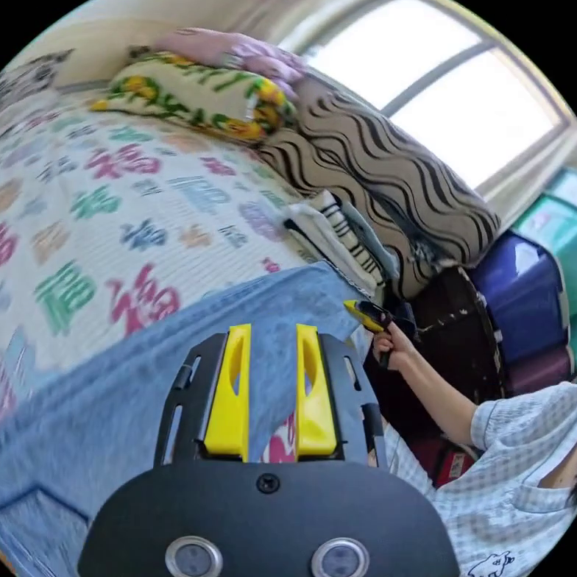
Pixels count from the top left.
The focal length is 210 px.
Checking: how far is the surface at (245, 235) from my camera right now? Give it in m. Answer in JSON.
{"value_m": 0.482}
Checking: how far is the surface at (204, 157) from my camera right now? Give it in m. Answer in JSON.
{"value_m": 0.594}
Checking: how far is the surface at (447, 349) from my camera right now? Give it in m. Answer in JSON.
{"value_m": 0.560}
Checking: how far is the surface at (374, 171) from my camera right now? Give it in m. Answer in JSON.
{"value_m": 0.771}
